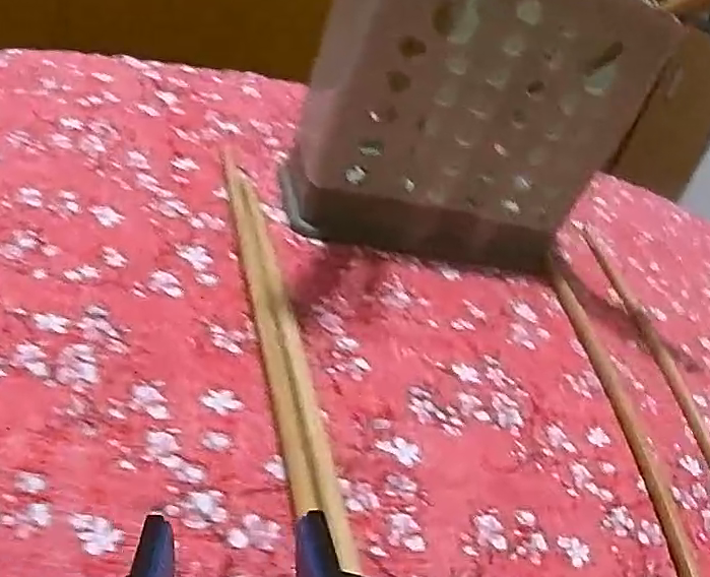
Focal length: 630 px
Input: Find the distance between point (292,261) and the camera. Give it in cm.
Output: The depth is 24.6cm.
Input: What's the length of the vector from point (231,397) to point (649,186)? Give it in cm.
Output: My estimate is 205.4cm.
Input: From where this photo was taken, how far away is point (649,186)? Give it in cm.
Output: 191.9cm or so.
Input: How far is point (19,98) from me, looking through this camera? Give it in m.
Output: Maybe 0.279m.
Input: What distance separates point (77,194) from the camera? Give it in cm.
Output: It's roughly 23.5cm from the lens.
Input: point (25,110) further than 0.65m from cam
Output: nope
